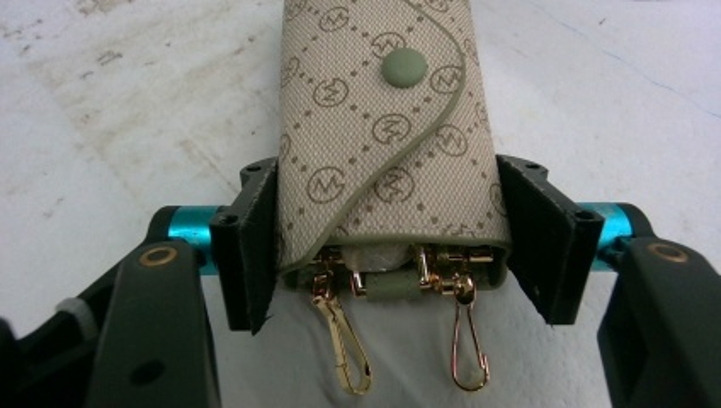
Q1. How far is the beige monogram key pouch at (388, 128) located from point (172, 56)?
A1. That's roughly 97 millimeters.

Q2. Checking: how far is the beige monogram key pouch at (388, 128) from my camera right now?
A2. Maybe 79 millimeters.

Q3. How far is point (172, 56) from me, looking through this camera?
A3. Approximately 131 millimeters.

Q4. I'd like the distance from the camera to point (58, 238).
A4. Somewhere near 103 millimeters.

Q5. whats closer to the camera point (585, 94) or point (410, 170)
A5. It's point (410, 170).

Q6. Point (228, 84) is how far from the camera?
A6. That's 126 millimeters.

